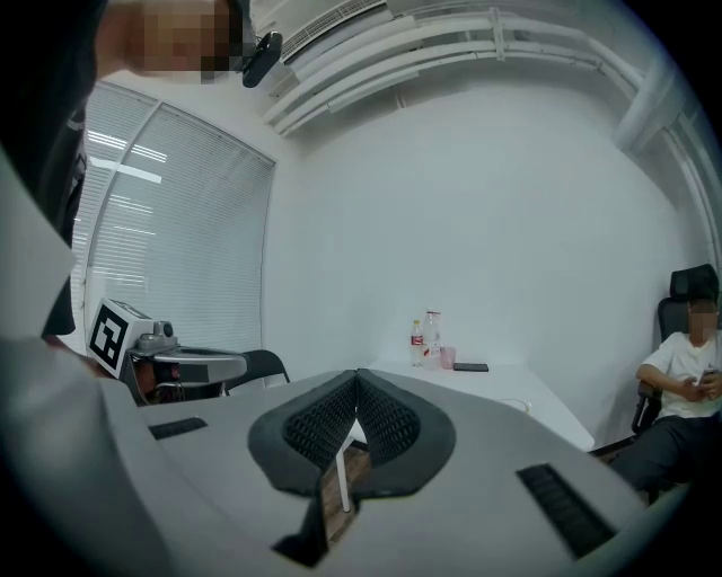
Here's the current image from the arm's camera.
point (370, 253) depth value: 1.044 meters
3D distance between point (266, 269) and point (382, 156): 1.199 meters
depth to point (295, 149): 1.407 meters
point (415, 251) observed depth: 0.910 meters
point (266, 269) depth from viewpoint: 1.192 meters
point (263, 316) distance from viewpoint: 1.145 meters
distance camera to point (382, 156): 1.041 meters
